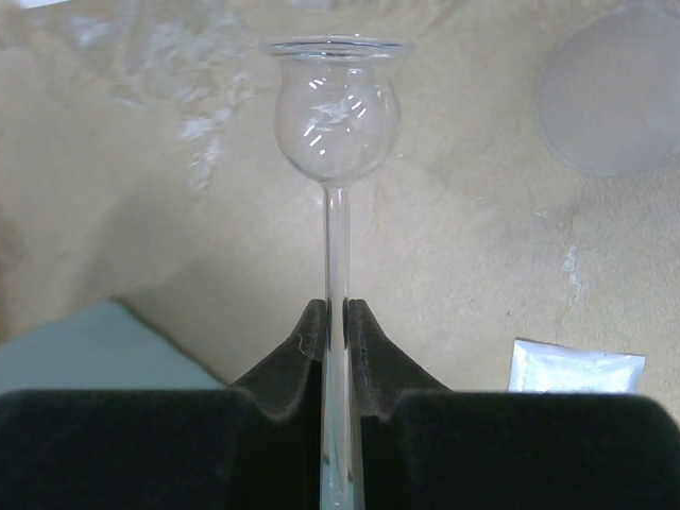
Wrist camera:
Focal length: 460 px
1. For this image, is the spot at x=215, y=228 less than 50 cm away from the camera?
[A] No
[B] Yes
[B] Yes
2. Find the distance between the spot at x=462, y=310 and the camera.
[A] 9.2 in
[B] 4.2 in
[A] 9.2 in
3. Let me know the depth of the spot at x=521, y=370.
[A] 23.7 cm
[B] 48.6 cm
[A] 23.7 cm
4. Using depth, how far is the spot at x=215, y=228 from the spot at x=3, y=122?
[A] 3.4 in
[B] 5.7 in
[B] 5.7 in
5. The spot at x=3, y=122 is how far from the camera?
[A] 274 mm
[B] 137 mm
[A] 274 mm
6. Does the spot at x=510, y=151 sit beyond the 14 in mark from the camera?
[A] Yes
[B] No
[B] No
